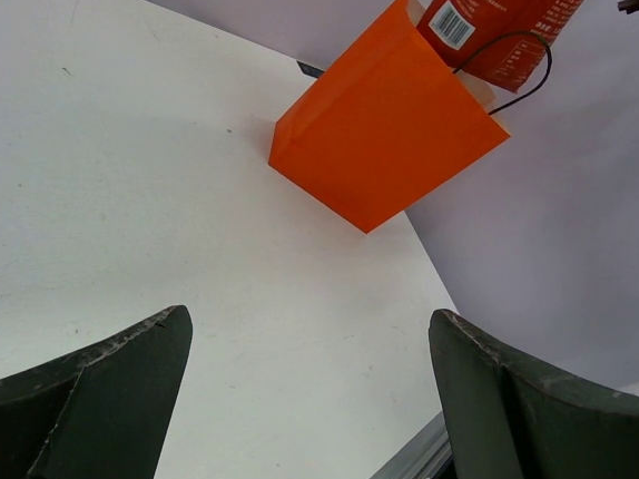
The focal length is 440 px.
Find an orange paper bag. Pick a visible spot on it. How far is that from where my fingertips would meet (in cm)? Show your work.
Where the fingertips would meet: pixel (307, 317), depth ≈ 14.9 cm
Orange paper bag: pixel (387, 125), depth ≈ 56.9 cm
Ahead = object depth - fingertip depth = 56.9 - 14.9 = 42.0 cm
Right of the fingertips ≈ 9.0 cm
Down from the fingertips ≈ -20.3 cm
Total distance = sqrt(ahead^2 + right^2 + down^2) = sqrt(42.0^2 + 9.0^2 + (-20.3)^2) = 47.5 cm
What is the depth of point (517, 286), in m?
0.834
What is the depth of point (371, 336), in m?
0.616
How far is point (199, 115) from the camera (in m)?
0.579
